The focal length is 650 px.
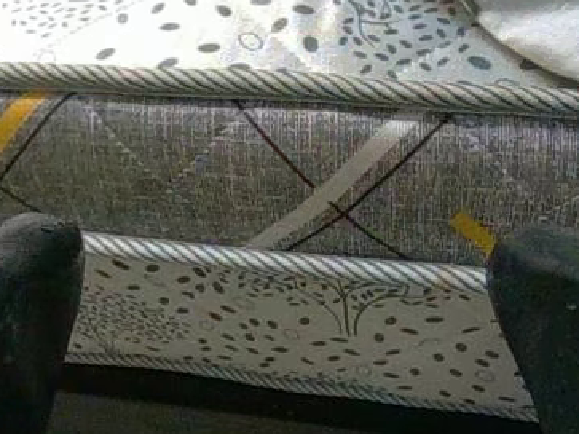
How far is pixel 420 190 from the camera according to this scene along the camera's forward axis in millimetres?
233

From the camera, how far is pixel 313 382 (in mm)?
366

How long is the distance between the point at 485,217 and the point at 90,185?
15.2cm

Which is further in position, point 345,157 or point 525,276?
point 345,157

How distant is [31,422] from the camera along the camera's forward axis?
0.256ft

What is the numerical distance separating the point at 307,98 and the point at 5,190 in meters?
0.14

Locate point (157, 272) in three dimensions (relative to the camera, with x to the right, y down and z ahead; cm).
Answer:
(-6.0, 2.5, 29.4)

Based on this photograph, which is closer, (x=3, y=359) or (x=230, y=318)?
(x=3, y=359)

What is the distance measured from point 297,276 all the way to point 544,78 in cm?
12.1

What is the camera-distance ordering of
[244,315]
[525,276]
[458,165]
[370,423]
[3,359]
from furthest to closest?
1. [370,423]
2. [244,315]
3. [458,165]
4. [525,276]
5. [3,359]

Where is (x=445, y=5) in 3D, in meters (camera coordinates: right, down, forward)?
(0.060, -0.081, 0.252)

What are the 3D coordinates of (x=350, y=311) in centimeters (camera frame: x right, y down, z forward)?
(2.7, 4.2, 29.3)

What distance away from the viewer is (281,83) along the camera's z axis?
0.23 meters

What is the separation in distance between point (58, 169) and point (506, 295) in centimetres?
20.5

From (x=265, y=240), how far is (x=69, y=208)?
84 mm

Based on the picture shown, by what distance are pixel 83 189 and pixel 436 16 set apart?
0.504ft

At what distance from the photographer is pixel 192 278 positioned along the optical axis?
292mm

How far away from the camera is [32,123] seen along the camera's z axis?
0.827 feet

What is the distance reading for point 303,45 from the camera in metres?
0.25

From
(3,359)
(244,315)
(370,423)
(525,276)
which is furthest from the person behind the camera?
(370,423)

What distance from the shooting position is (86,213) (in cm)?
26.9

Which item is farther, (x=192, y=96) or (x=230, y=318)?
(x=230, y=318)

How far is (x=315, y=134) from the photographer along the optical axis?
23.3 cm
